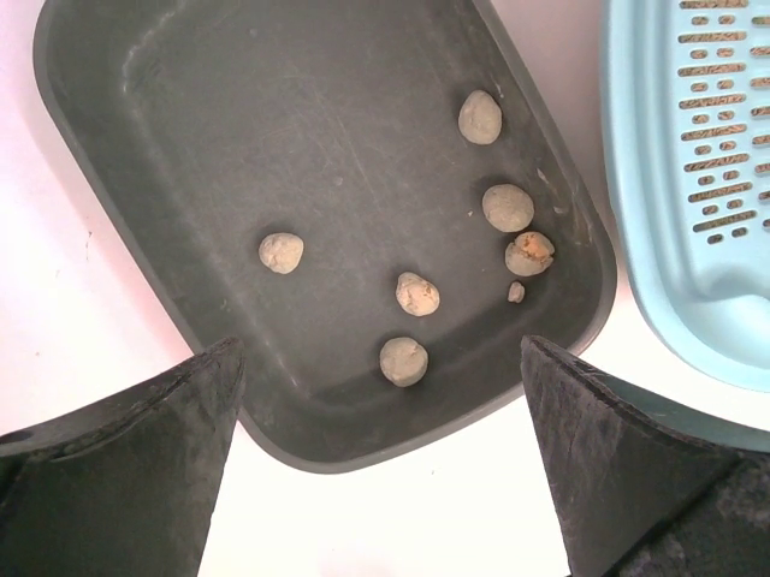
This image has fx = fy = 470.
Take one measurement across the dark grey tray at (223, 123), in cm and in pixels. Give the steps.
Actual size ~ 25.8 cm
Opposite edges: (145, 274), (522, 66)
Apparent size = sqrt((522 - 145)**2 + (274 - 66)**2) = 431 px
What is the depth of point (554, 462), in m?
0.122
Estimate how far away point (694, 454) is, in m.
0.066
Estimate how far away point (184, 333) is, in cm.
29.7
